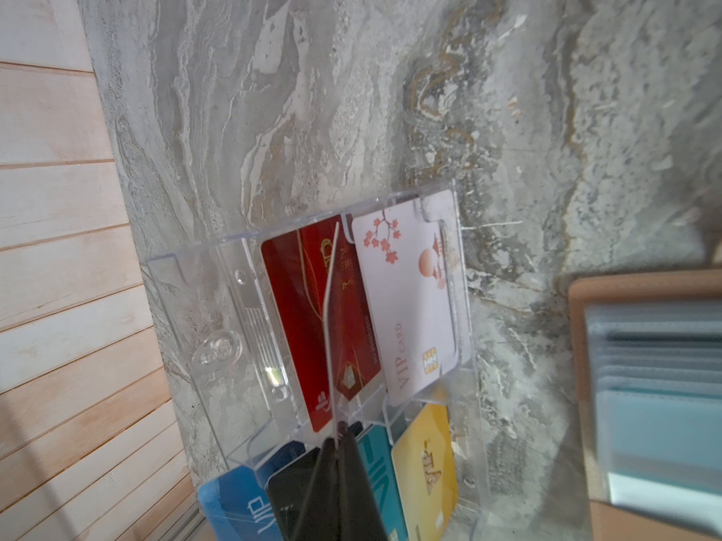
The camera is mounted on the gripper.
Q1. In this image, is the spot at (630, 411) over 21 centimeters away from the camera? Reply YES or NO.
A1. NO

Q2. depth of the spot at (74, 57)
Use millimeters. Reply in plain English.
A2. The depth of the spot at (74, 57) is 278 millimeters.

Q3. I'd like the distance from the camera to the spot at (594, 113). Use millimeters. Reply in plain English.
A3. From the lens, the spot at (594, 113) is about 119 millimeters away.

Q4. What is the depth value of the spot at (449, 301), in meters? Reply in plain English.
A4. The depth of the spot at (449, 301) is 0.156 meters.

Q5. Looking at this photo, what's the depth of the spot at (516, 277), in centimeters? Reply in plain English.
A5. Along the camera's viewing axis, the spot at (516, 277) is 14.8 centimeters out.

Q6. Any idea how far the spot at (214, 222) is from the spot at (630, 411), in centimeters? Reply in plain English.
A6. The segment joining the spot at (214, 222) and the spot at (630, 411) has a length of 26.7 centimeters.

